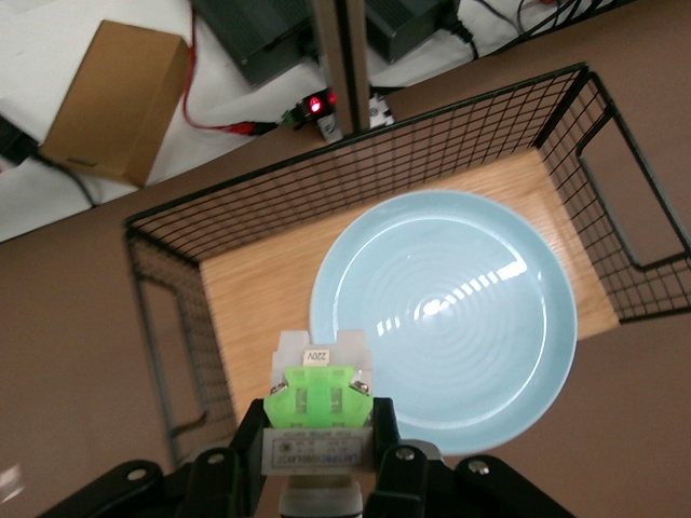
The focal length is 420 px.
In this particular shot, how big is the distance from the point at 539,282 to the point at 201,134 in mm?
444

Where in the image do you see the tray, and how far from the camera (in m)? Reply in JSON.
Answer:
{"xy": [260, 271], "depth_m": 0.327}

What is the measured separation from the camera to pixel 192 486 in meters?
0.10

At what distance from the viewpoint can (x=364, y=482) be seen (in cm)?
15.8

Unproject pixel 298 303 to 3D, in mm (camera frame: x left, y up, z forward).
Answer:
(38, -30, 319)

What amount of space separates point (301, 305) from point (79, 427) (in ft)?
1.14

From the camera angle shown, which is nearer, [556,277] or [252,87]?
[556,277]

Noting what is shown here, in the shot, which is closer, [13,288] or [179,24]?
[13,288]

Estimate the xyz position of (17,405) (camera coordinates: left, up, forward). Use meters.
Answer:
(0.384, -0.164, 0.481)

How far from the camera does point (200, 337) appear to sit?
1.062ft

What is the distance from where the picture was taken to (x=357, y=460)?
13.7cm

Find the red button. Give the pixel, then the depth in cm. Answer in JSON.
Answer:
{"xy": [319, 405], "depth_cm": 14.6}

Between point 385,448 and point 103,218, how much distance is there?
20.72 inches

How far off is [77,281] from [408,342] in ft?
1.41

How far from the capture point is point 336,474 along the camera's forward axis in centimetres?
13.6

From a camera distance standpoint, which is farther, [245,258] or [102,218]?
[102,218]

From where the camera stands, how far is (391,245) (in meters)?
0.32

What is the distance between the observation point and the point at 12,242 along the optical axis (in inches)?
20.75

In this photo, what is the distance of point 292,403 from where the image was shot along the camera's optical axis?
14.6cm
